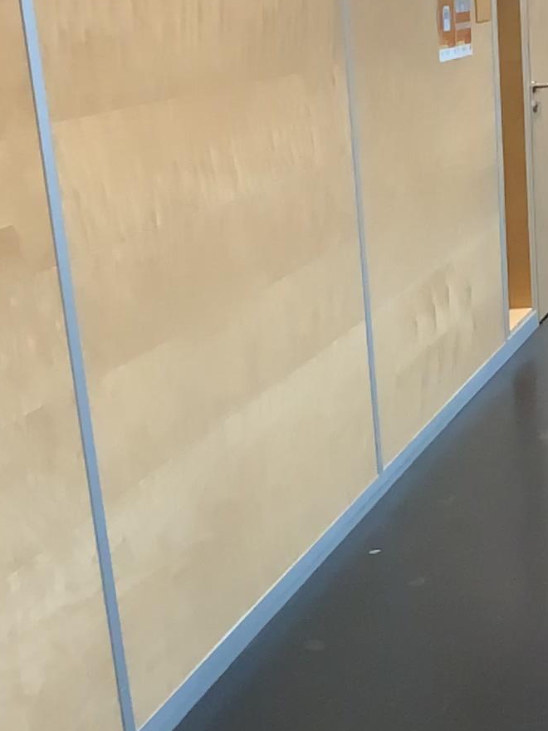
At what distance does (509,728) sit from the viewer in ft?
8.85

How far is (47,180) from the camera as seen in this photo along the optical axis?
2380mm

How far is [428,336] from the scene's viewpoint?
178 inches

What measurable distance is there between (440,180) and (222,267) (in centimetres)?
179

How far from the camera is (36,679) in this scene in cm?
237

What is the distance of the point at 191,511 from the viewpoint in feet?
9.65

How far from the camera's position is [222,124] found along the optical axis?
304 centimetres

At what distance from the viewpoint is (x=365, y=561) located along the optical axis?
3618 mm

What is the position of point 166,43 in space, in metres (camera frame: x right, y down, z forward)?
(-0.23, -0.68, 2.80)

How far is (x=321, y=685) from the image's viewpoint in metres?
2.95

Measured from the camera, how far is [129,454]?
8.78ft

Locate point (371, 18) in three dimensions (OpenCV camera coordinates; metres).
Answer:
(0.29, -1.04, 4.01)

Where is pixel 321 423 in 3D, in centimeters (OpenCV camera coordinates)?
(13, 16, 365)
